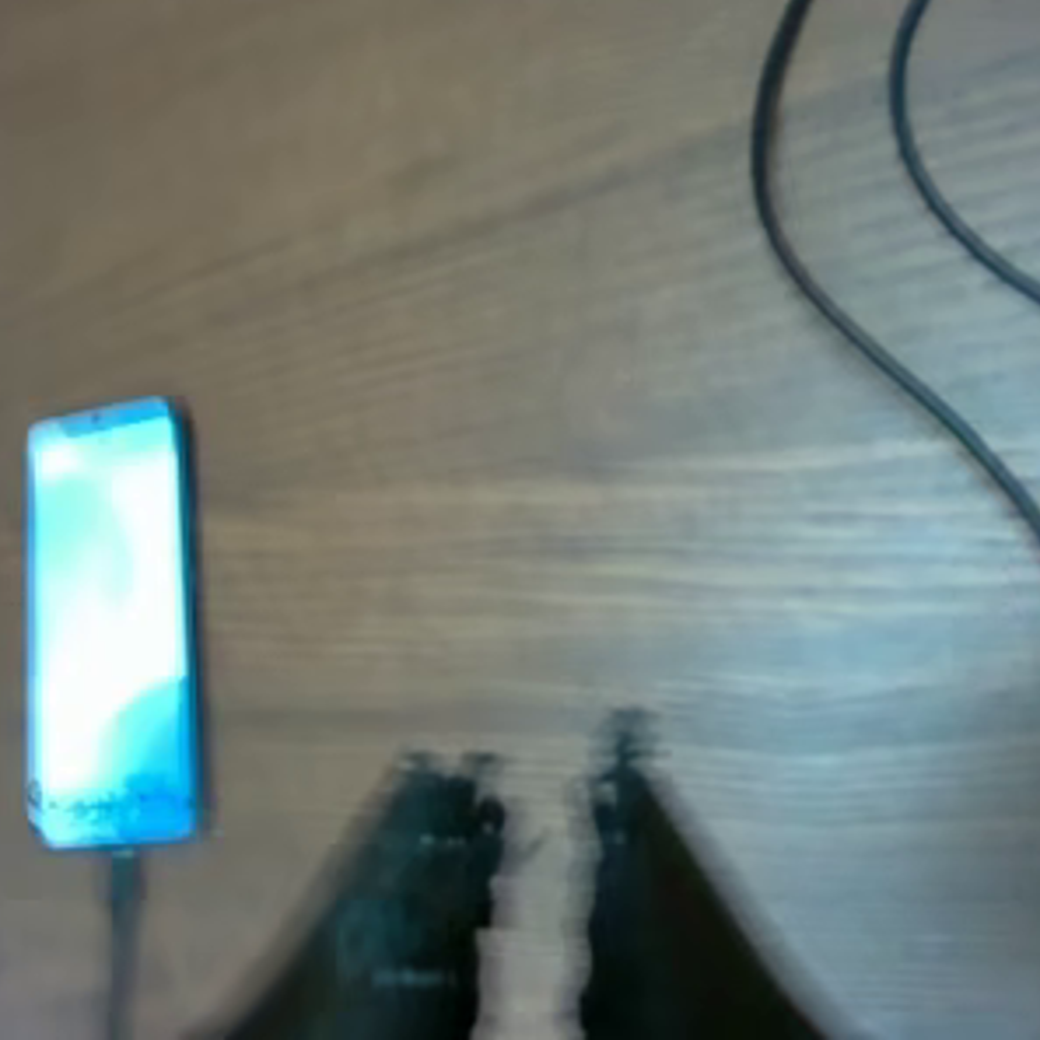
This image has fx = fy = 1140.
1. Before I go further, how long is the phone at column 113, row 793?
16.5cm
